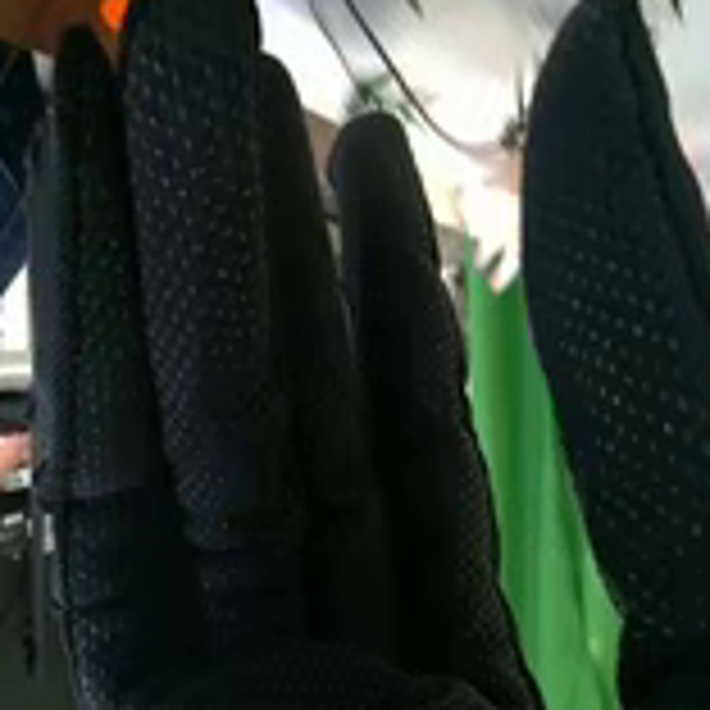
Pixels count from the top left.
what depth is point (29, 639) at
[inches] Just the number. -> 24.8
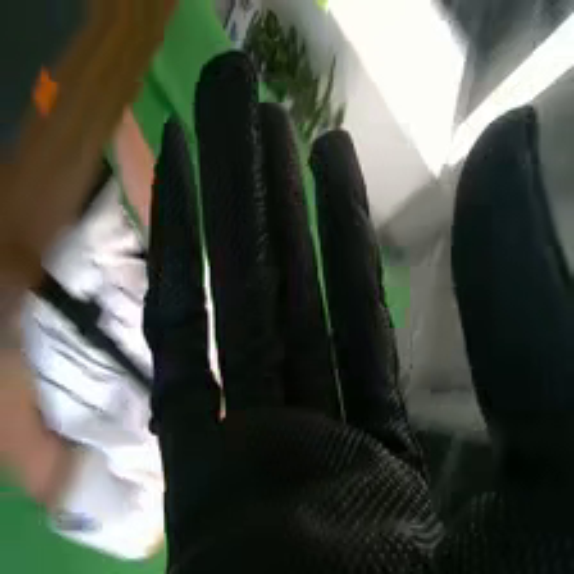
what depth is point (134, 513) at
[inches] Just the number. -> 26.9
